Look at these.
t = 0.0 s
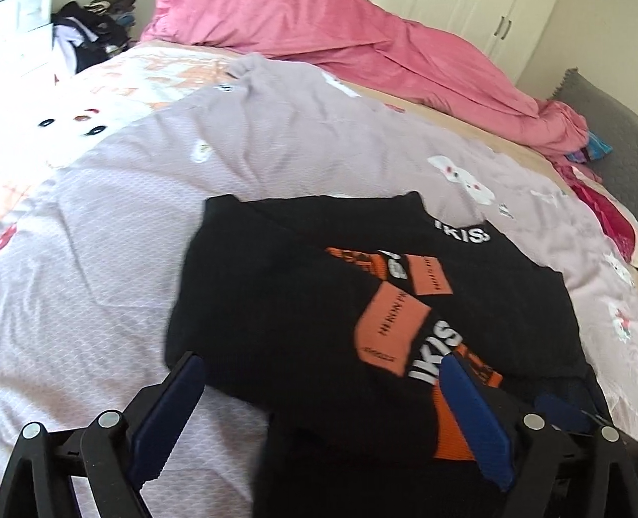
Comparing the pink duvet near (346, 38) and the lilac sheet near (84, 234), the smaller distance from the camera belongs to the lilac sheet.
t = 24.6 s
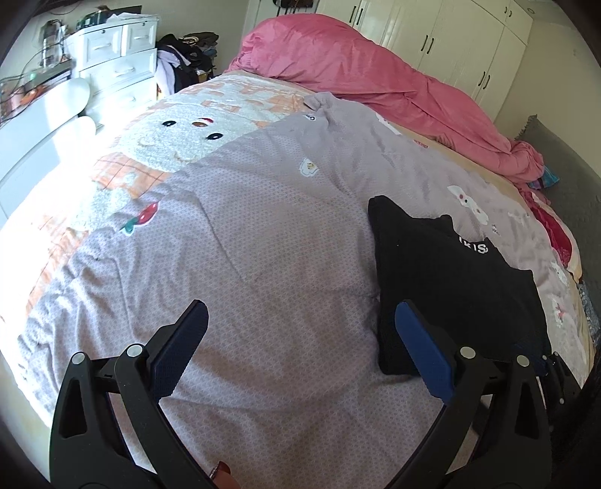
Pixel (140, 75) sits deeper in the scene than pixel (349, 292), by 585 millimeters.
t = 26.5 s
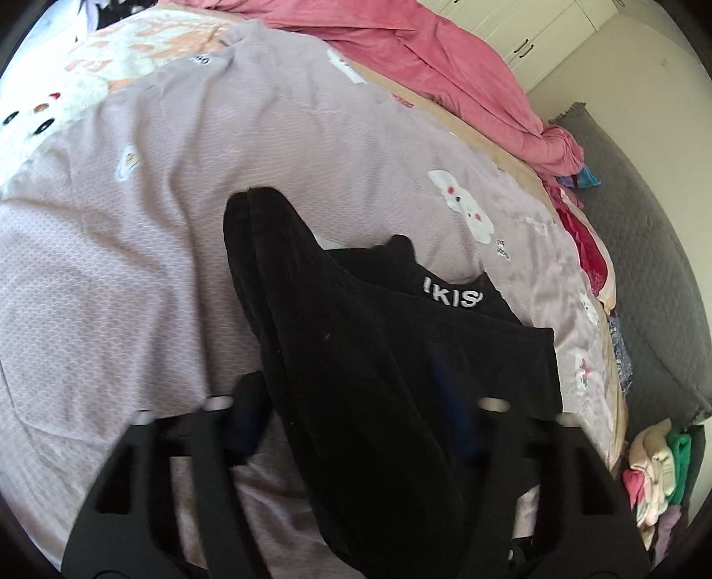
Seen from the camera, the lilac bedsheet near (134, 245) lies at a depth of 130 millimeters.
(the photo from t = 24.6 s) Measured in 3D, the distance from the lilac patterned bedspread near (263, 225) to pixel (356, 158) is 236 millimeters.
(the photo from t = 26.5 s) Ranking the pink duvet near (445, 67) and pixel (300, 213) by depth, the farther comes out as the pink duvet near (445, 67).
